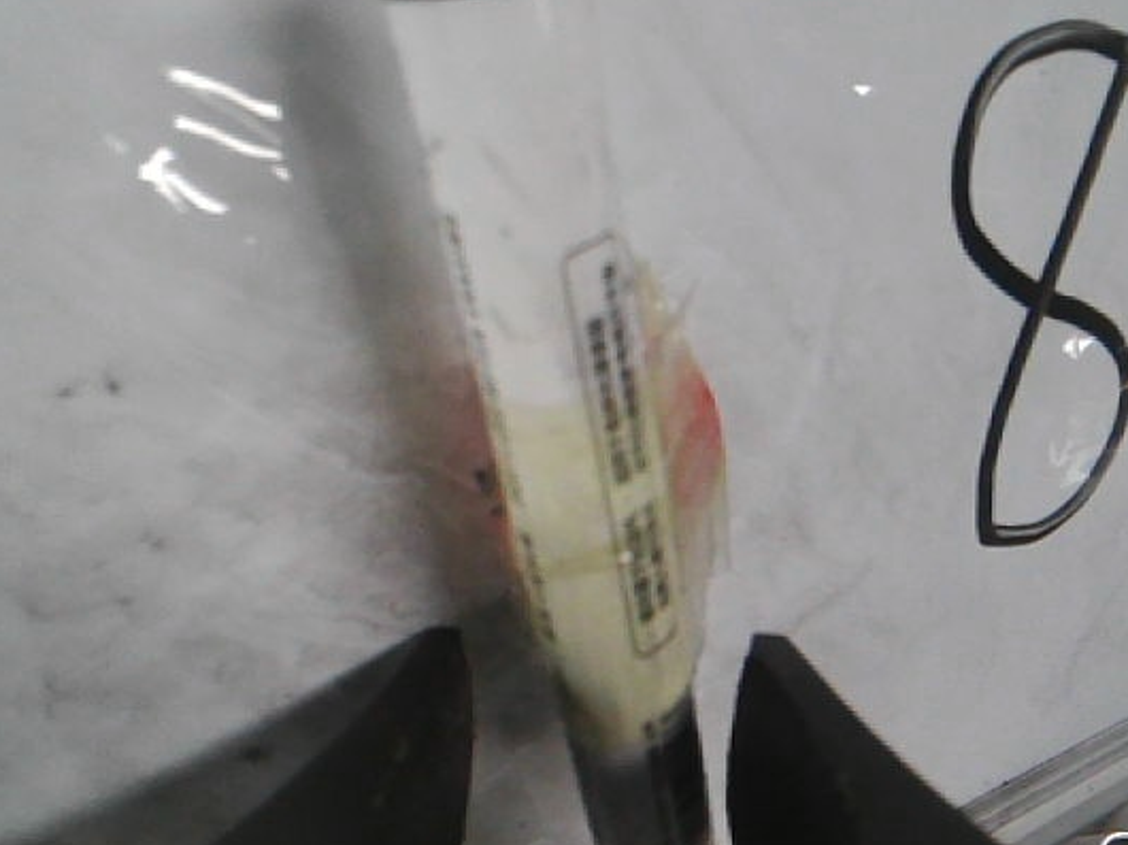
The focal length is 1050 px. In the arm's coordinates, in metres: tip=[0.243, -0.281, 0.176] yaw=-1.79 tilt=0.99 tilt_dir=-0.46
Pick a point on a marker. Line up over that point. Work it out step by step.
Marker: at (558, 365)
Spot straight below the gripper: (597, 704)
Offset right in the image ≈ -0.020 m
Offset up in the image ≈ 0.015 m
Image right, in the arm's axes = (cos(yaw), sin(yaw)) = (cos(-1.79), sin(-1.79)) = (-0.217, -0.976)
Image up, in the arm's axes = (-sin(yaw), cos(yaw)) = (0.976, -0.217)
Move = offset right · image right + offset up · image up = -0.020 · (-0.217, -0.976) + 0.015 · (0.976, -0.217) = (0.019, 0.016) m
Target = tip + move = (0.243, -0.281) + (0.019, 0.016) = (0.262, -0.265) m
Distance to move = √(0.019² + 0.016²) = 0.025 m
Lined up before moving (within 0.02 m)? 0.025 ≥ 0.02, so no
